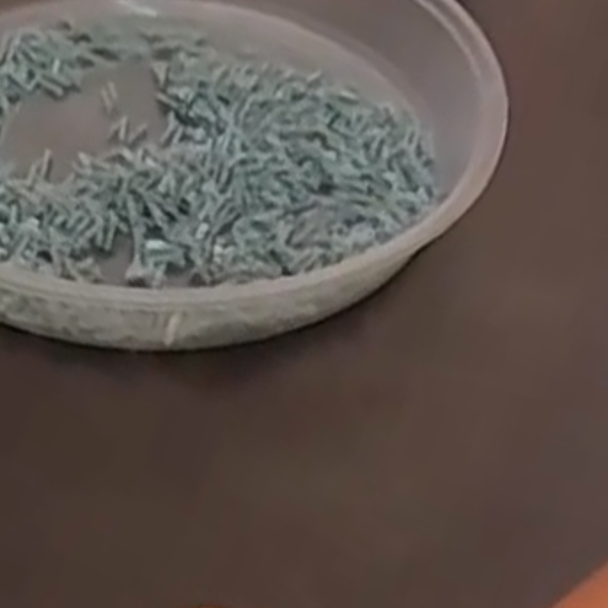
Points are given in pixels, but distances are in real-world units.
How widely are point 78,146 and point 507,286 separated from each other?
0.159 m

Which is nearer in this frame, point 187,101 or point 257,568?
point 257,568

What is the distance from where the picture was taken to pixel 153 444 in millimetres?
346

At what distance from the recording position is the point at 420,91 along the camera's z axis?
1.548 ft

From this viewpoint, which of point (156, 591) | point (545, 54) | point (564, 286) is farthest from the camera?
point (545, 54)

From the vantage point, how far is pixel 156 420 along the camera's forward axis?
351mm

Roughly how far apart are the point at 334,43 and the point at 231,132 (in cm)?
8.5

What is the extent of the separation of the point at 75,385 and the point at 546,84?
2.217ft

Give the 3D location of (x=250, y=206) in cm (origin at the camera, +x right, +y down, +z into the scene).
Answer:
(-1.8, -3.3, 41.6)

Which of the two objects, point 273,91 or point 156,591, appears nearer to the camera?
point 156,591

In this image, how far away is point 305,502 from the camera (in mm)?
339

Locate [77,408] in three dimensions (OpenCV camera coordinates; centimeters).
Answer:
(-6.7, 3.1, 35.1)

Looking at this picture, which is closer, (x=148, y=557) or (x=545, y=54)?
(x=148, y=557)

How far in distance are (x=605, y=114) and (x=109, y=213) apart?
0.645 m

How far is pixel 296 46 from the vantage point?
1.647 ft

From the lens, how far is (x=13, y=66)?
46.8cm

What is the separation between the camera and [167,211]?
412 millimetres

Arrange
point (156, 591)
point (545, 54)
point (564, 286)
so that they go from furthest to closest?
point (545, 54) > point (564, 286) > point (156, 591)

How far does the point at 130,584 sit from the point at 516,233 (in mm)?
195

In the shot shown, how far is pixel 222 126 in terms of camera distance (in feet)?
1.459

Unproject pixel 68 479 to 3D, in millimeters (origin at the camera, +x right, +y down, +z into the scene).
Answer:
(-66, 49, 333)

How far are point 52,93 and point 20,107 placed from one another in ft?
0.055

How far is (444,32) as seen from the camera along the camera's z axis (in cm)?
46.7
